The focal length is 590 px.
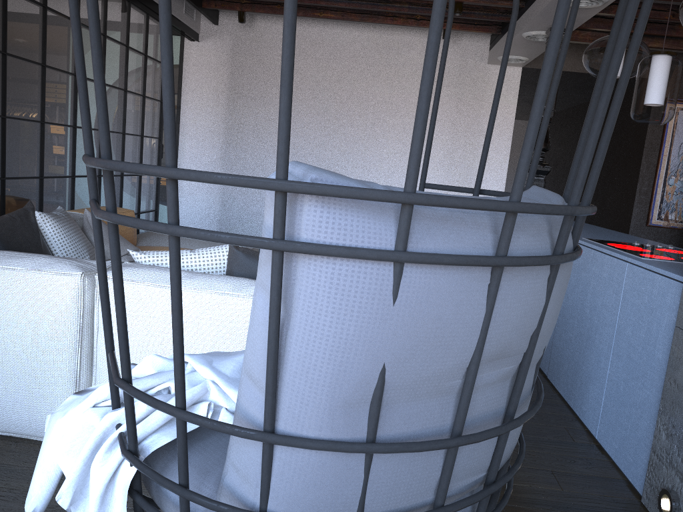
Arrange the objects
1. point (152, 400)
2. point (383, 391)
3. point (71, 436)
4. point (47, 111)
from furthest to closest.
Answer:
point (47, 111) → point (71, 436) → point (152, 400) → point (383, 391)

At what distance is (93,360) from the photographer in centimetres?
217

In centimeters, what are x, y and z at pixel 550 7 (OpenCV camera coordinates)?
(156, -188, 440)

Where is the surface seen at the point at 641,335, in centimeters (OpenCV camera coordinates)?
(118, 29, 232)

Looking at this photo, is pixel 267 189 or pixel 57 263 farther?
pixel 57 263

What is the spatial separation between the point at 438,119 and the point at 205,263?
513 centimetres

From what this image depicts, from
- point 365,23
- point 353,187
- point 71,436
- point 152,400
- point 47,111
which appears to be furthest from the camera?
point 365,23

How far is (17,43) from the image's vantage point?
366 centimetres

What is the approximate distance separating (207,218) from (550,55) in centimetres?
698

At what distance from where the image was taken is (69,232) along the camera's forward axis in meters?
3.06

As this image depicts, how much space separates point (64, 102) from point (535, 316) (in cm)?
438

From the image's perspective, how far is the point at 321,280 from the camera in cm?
58

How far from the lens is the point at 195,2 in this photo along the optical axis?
6.04 m

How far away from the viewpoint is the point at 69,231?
121 inches

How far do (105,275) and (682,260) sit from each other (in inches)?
101

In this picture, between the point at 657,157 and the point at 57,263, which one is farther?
the point at 657,157

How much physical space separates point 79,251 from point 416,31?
504 cm

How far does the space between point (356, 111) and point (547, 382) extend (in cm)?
446

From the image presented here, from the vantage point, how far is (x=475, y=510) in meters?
0.83

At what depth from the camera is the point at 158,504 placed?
0.80m

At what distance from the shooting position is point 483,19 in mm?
5649

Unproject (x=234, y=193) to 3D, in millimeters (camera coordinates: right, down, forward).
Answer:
(-1307, -816, 7220)

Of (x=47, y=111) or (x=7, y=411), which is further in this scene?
(x=47, y=111)
